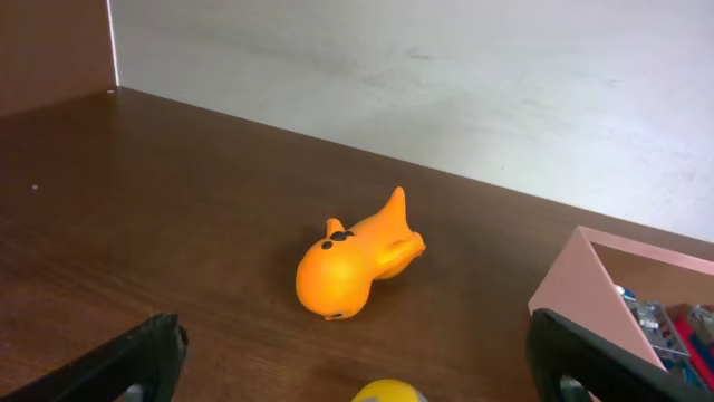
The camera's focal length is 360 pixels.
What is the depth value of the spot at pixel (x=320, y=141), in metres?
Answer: Approximately 0.627 metres.
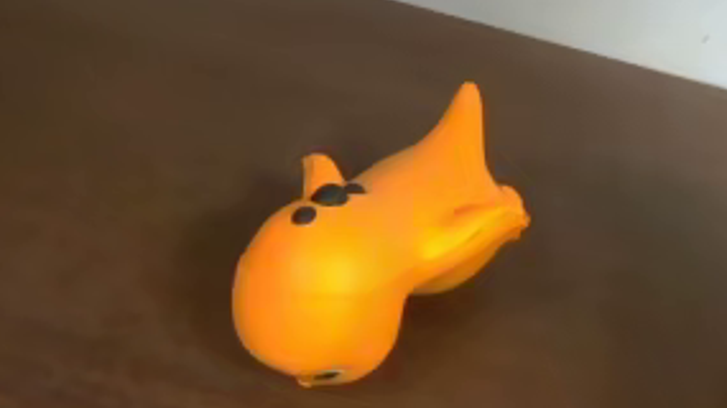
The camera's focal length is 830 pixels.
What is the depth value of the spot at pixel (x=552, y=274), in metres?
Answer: Approximately 0.397 metres.
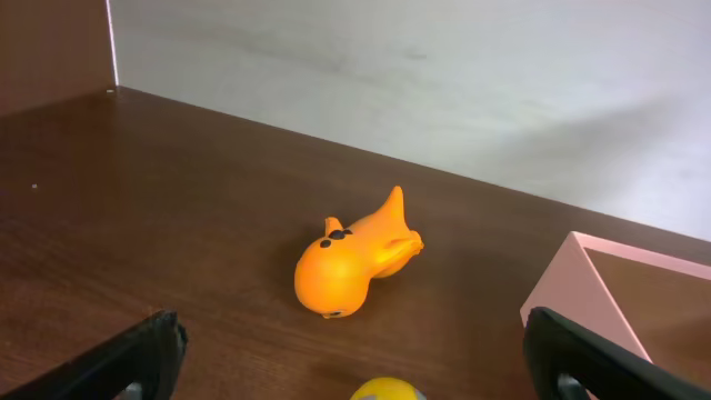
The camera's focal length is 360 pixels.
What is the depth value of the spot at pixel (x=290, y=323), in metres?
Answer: Approximately 0.296 metres.
